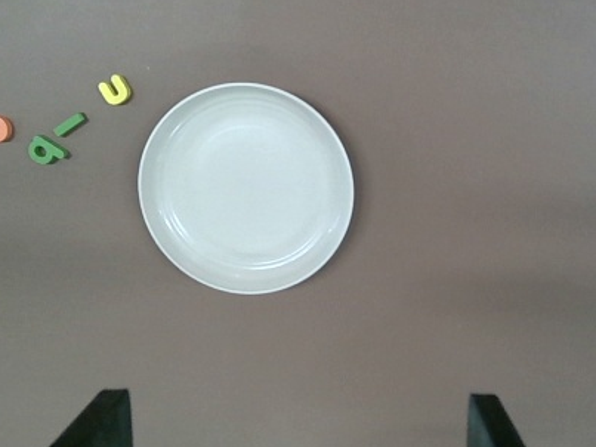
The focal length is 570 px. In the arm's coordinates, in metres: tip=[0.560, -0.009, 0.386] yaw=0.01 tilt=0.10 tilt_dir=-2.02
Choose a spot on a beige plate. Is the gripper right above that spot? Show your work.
Beige plate: at (246, 187)
Going straight down, the gripper lands at: (343, 181)
Error right in the image ≈ -0.092 m
Error up in the image ≈ -0.007 m
Image right, in the arm's axes = (cos(yaw), sin(yaw)) = (cos(0.01), sin(0.01)) = (1.000, 0.010)
Image up, in the arm's axes = (-sin(yaw), cos(yaw)) = (-0.010, 1.000)
Move = error right · image right + error up · image up = -0.092 · (1.000, 0.010) + (-0.007) · (-0.010, 1.000) = (-0.092, -0.008) m
Target = tip + move = (0.560, -0.009) + (-0.092, -0.008) = (0.468, -0.017) m
Distance to move = √((-0.092)² + (-0.008)²) = 0.092 m
Lined up (within 0.02 m)? 0.092 ≥ 0.02, so no
